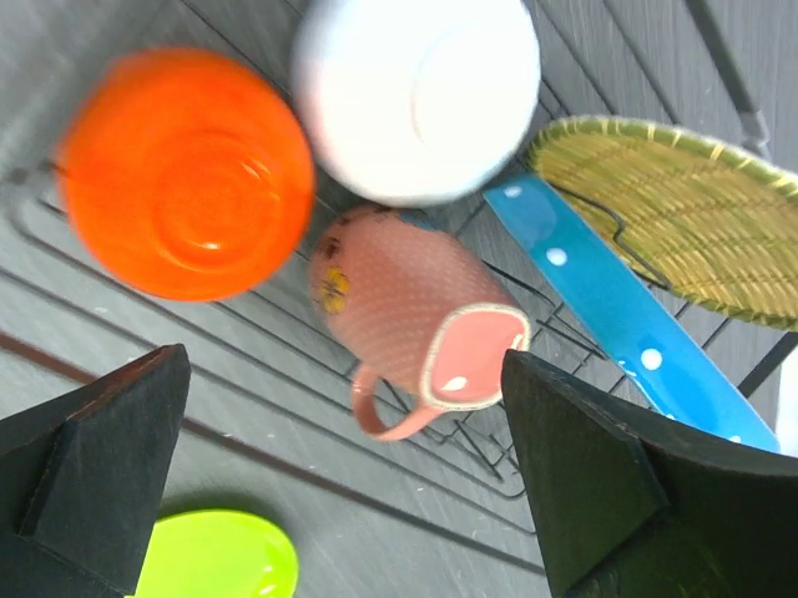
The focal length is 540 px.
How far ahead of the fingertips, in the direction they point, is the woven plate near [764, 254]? Roughly 10.4 cm
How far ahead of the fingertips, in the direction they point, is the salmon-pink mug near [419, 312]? Roughly 5.2 cm
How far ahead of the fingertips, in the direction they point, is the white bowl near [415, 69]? Roughly 11.5 cm
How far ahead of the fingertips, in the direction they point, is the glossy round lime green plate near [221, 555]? Roughly 2.2 cm
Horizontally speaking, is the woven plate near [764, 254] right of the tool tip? Yes
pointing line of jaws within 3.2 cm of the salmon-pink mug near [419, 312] No
